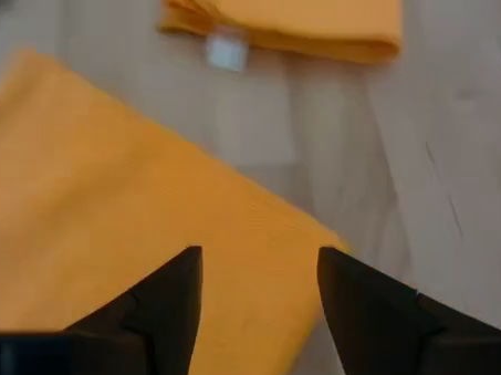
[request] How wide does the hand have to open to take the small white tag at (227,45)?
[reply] Approximately 24 mm.
